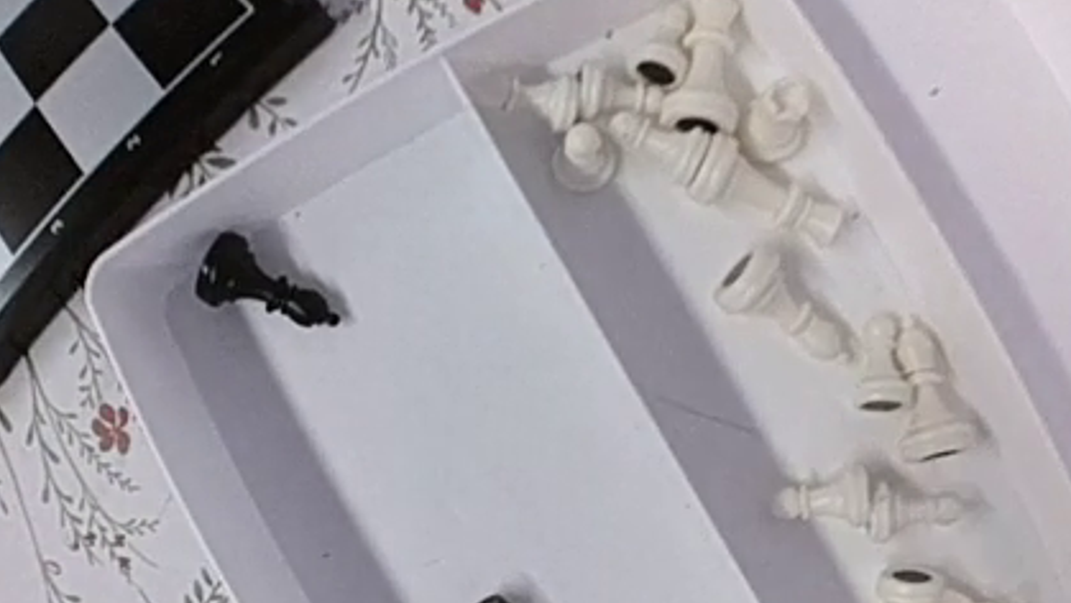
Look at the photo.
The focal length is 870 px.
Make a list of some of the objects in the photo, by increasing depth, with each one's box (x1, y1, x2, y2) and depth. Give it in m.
1. black chess piece: [194, 233, 340, 327]; 0.200 m
2. white chess piece: [552, 123, 619, 192]; 0.204 m
3. white chess piece: [713, 245, 851, 363]; 0.205 m
4. white chess piece: [608, 112, 854, 248]; 0.207 m
5. white chess piece: [504, 64, 665, 133]; 0.209 m
6. white chess piece: [629, 3, 690, 89]; 0.211 m
7. white chess piece: [774, 462, 966, 544]; 0.212 m
8. white chess piece: [897, 317, 982, 462]; 0.213 m
9. white chess piece: [854, 314, 913, 414]; 0.214 m
10. white chess piece: [739, 77, 810, 164]; 0.217 m

